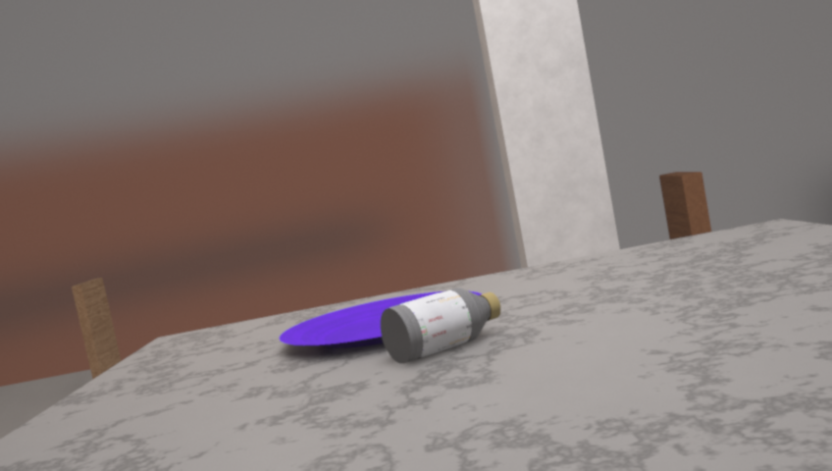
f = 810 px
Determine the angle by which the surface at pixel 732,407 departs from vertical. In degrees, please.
90
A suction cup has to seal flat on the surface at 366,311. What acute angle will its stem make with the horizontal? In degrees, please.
74
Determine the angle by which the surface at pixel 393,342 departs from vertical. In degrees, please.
0
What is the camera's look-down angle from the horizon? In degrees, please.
4
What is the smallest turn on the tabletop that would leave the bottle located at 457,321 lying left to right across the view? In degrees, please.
32
